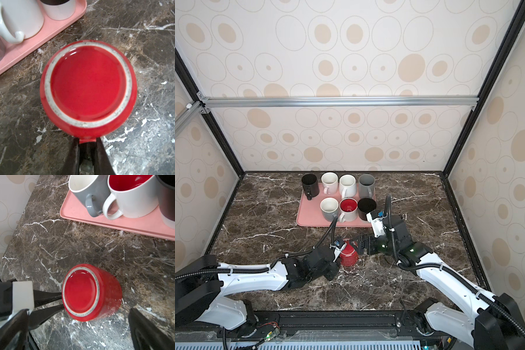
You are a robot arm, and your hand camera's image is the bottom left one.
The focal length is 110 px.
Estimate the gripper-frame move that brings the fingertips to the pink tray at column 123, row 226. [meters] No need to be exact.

Right 0.11 m, up 0.03 m, forward 0.18 m.

